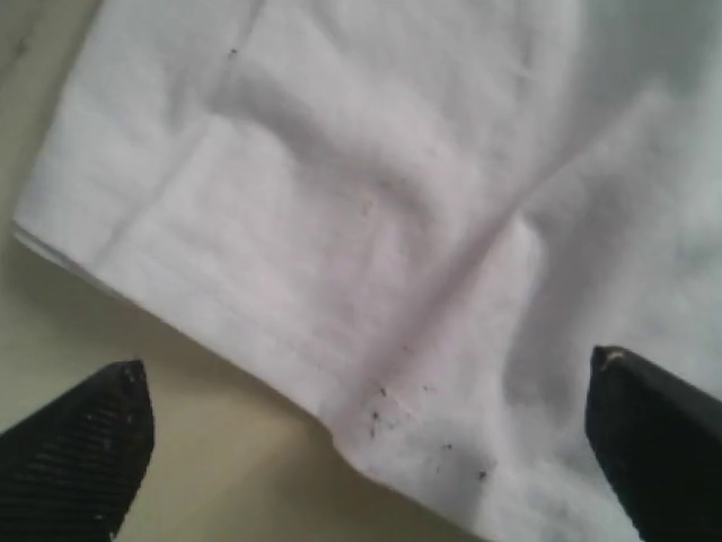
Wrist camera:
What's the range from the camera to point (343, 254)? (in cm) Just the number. 16.6
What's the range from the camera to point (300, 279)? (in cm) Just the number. 16.7
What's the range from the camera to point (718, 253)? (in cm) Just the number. 14.5
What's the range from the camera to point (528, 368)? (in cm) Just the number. 15.5
